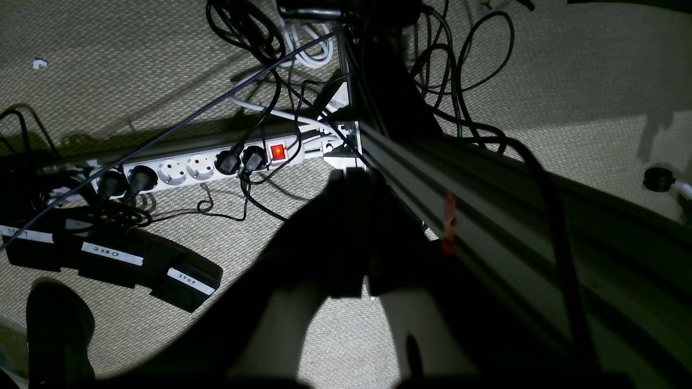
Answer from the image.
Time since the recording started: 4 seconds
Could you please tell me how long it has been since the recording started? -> It has been 4 seconds since the recording started.
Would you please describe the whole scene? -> A white power strip with several dark plugs in it runs across the left side of the view, with many tangled cables around it. Below it are black blocks with white labels, and a long grey ridged object stretches across the right side. Dark shapes fill much of the lower middle, over a textured floor.
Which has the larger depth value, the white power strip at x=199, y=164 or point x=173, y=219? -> Point x=173, y=219.
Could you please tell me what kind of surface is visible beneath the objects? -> The objects are on a greyish-beige surface with a woven, carpet-like texture.
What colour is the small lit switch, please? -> The small lit switch is red.
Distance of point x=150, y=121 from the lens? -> That's 53.0 centimeters.
